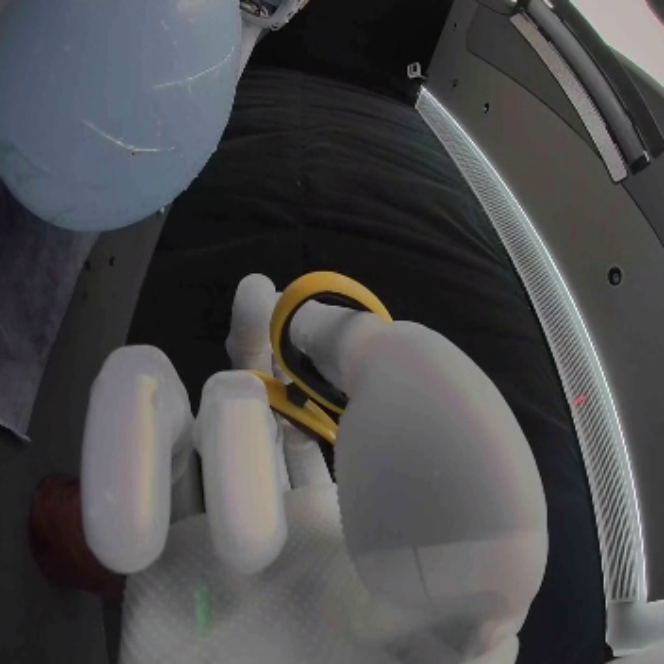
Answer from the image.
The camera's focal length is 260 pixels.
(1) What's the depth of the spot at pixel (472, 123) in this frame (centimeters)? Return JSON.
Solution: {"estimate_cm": 168.0}
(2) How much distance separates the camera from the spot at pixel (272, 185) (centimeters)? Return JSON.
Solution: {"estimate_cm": 103.8}
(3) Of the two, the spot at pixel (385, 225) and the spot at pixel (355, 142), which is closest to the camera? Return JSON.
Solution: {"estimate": "spot at pixel (385, 225)"}
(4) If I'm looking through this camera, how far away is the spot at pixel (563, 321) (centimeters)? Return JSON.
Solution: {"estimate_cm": 107.0}
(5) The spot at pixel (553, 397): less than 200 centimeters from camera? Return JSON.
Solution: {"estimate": true}
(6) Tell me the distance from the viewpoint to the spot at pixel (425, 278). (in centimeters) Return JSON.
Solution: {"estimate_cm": 103.9}
